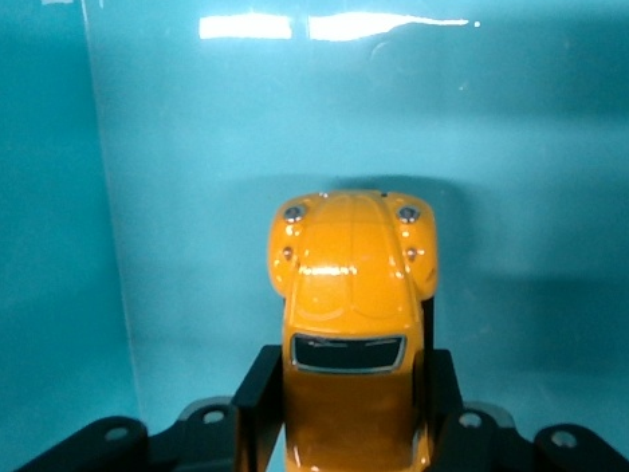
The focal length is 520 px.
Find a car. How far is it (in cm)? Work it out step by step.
Location: (352, 254)
Opposite edges: (282, 352), (423, 352)
Span in the image = 423 - 282 = 141 px
Physical span ~ 3.6 cm
Distance = focal length * physical span / span in the image = 520 * 3.6 / 141 = 13.3 cm
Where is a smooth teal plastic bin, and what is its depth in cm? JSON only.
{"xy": [563, 58], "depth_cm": 16.1}
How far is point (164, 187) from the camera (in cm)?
19.7
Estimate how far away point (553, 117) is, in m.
0.17
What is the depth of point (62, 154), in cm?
17.8
